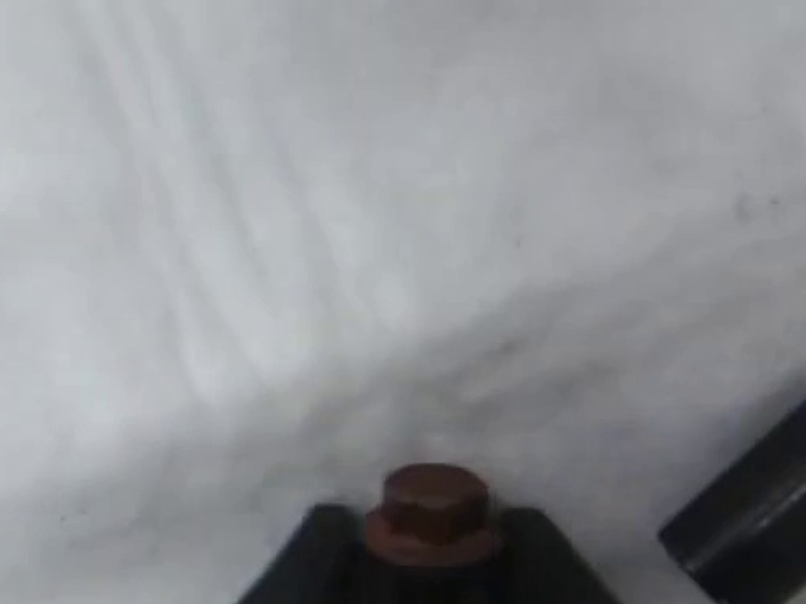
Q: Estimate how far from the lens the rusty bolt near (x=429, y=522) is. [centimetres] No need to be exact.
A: approx. 11 cm
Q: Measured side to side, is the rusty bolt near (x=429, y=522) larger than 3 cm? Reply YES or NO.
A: NO
